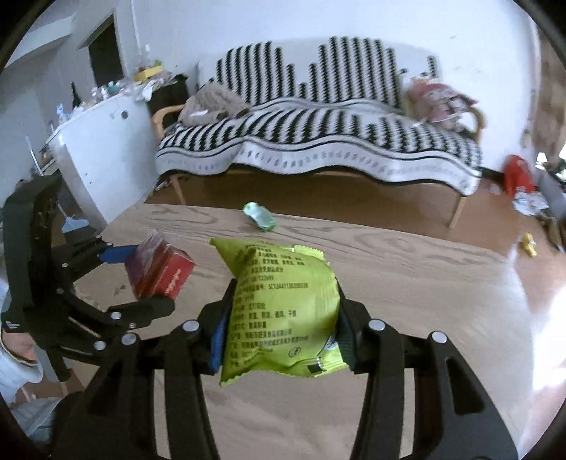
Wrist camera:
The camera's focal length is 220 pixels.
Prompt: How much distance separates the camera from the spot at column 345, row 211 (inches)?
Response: That's 46.2in.

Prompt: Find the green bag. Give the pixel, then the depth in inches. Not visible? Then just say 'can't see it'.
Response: column 283, row 311, 3.4in

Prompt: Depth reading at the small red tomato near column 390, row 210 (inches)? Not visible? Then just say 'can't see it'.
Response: can't see it

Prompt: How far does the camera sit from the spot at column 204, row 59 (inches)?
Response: It's about 43.4in away.

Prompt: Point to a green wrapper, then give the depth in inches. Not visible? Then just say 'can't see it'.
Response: column 260, row 217, 17.6in

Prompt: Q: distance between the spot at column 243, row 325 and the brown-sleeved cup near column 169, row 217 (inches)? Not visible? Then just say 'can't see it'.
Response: can't see it

